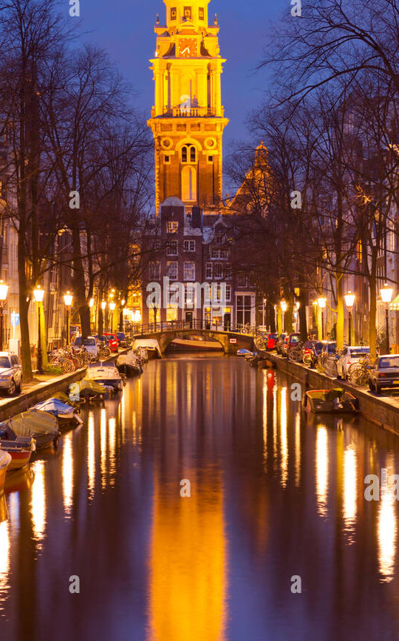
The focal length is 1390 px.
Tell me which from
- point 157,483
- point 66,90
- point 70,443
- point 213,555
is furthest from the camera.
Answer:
point 66,90

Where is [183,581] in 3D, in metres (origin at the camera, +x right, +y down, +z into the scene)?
(-0.23, 3.83, 20.39)

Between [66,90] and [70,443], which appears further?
[66,90]

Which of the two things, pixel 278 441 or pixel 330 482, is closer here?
pixel 330 482

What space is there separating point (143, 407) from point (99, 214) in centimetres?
1613

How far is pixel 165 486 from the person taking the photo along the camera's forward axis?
104 feet

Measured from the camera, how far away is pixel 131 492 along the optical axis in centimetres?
3055

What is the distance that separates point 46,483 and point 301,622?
585 inches

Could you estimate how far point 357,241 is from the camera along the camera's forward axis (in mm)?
59783

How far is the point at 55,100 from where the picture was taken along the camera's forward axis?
6702 cm

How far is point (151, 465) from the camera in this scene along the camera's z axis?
1428 inches

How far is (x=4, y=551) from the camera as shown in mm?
22895

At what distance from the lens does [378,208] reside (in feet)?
194

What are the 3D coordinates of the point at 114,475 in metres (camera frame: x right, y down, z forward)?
(-2.05, 3.76, 33.64)

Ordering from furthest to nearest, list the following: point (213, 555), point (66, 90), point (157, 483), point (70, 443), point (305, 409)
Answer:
point (66, 90), point (305, 409), point (70, 443), point (157, 483), point (213, 555)

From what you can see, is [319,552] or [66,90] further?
[66,90]

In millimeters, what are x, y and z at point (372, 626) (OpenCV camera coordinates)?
(2188, 3863, 17539)

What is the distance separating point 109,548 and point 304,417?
30.4 meters

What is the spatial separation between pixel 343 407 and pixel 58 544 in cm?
3083

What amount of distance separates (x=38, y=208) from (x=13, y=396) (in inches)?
705

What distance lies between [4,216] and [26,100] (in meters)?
8.46

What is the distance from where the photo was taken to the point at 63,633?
56.3 feet

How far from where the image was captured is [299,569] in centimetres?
2153
